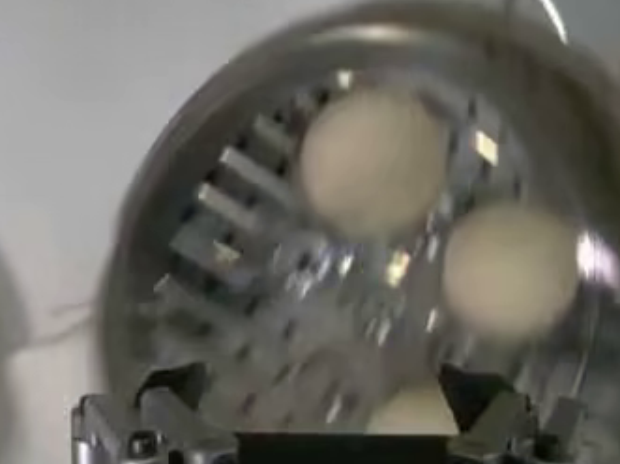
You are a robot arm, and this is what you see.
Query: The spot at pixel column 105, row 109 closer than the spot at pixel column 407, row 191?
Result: Nope
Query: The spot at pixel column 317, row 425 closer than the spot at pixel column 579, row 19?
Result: Yep
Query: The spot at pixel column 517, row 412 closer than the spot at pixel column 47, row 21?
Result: Yep
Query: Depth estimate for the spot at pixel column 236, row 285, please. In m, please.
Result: Around 0.326 m
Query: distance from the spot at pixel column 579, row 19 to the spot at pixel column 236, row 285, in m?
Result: Around 0.405 m
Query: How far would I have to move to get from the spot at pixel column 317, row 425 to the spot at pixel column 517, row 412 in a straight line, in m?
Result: Around 0.179 m
